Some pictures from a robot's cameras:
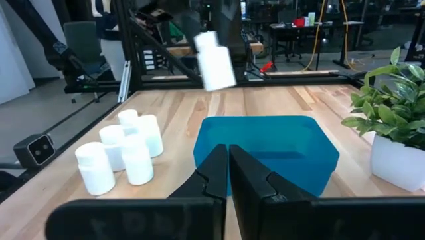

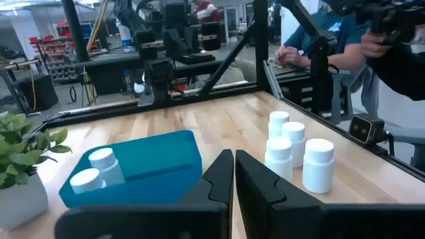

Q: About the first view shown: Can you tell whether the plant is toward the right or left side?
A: right
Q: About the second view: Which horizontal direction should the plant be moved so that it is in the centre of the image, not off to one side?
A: right
